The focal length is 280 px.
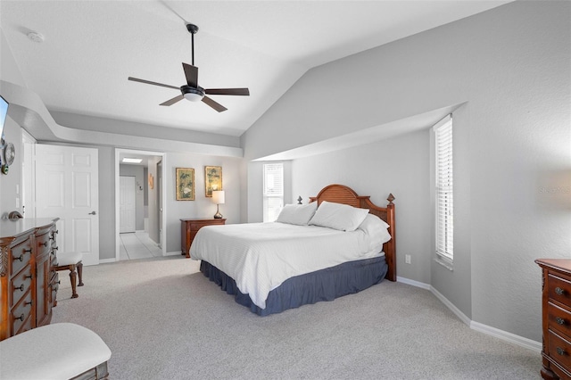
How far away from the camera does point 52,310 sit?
2.76 metres

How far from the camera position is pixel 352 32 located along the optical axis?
3.02 metres

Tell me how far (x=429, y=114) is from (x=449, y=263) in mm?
1624

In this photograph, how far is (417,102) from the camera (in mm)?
2934

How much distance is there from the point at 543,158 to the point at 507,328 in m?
1.42

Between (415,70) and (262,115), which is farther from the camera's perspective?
(262,115)

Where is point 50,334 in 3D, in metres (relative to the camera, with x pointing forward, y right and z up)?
(1.29, -1.09, -0.67)

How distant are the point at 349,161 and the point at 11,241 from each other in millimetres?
4089

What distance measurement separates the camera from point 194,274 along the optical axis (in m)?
4.28

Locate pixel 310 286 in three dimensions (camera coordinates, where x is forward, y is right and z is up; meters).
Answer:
(3.08, 0.28, -1.08)

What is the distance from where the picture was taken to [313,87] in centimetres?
431

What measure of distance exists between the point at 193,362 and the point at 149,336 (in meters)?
0.62

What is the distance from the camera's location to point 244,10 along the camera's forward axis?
2.77m

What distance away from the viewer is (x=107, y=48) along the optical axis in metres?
3.43

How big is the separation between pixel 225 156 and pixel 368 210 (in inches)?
147

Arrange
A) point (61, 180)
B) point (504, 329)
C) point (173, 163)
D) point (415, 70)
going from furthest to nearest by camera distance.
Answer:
point (173, 163) > point (61, 180) > point (415, 70) > point (504, 329)

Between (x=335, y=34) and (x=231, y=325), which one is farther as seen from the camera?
(x=335, y=34)

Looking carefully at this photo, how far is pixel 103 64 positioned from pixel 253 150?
9.85ft

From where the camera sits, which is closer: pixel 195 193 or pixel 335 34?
pixel 335 34

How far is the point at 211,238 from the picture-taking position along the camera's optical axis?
369 cm

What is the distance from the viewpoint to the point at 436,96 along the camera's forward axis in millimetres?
2783

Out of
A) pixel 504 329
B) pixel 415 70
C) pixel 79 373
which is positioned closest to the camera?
pixel 79 373

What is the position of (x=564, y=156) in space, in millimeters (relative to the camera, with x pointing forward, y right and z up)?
(2086, 2095, 251)
